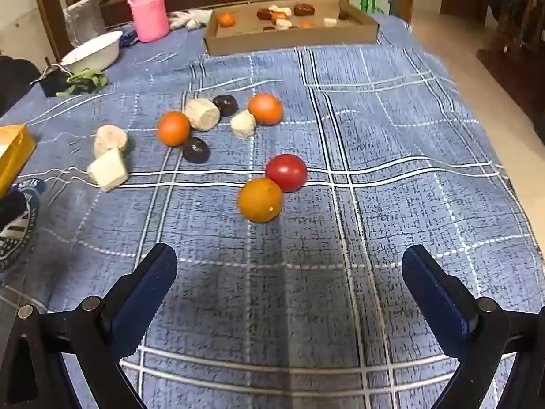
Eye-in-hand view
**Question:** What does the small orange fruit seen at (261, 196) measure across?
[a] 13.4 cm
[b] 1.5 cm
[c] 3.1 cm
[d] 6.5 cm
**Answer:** c

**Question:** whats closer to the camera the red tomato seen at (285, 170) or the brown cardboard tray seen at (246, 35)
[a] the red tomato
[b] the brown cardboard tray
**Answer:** a

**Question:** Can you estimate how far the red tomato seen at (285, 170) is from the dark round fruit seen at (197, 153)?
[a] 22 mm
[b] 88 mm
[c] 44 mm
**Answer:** b

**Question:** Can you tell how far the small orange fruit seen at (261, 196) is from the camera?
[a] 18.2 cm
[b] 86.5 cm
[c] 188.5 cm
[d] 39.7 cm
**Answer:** a

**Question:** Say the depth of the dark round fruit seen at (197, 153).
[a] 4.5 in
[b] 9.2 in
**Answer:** b

